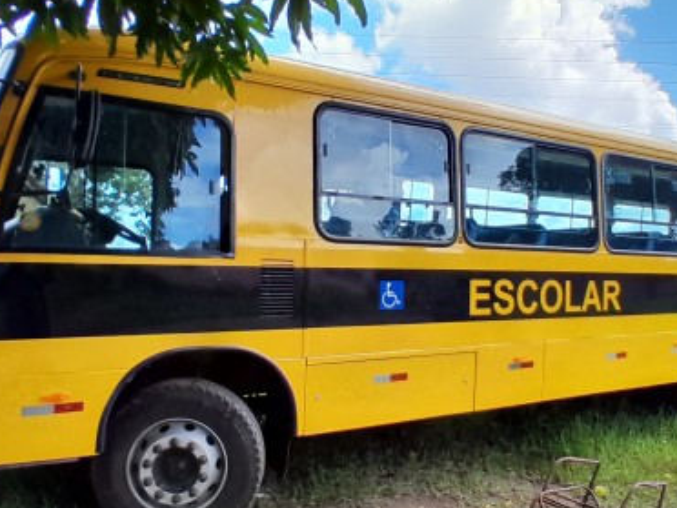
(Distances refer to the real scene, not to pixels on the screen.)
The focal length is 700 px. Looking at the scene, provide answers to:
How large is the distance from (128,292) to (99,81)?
3.69ft

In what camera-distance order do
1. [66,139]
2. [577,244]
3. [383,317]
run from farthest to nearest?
[577,244] > [383,317] > [66,139]

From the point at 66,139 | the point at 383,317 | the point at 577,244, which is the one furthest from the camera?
the point at 577,244

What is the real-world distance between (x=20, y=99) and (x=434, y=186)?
2668mm

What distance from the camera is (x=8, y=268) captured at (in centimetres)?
351

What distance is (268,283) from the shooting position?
4181 millimetres

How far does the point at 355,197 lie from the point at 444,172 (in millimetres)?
810

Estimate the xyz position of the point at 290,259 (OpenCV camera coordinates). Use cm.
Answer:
(-29, 3, 426)

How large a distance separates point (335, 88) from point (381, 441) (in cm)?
287

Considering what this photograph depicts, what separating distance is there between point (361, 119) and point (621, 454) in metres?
3.37

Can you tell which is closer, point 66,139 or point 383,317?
point 66,139

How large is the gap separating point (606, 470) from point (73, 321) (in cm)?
394

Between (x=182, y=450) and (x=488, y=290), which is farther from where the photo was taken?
(x=488, y=290)

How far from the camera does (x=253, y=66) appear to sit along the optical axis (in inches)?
168

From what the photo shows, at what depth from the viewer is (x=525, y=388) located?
5.30 meters

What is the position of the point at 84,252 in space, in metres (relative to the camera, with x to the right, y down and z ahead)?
(-1.31, -0.01, 3.70)

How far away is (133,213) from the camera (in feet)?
12.8

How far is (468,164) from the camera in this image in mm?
5170

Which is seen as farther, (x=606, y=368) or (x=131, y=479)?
(x=606, y=368)

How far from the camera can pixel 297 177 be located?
435cm

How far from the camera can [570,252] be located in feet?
18.6

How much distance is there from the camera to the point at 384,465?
5.25 m

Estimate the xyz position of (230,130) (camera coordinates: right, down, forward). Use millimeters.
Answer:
(-635, -728, 4179)
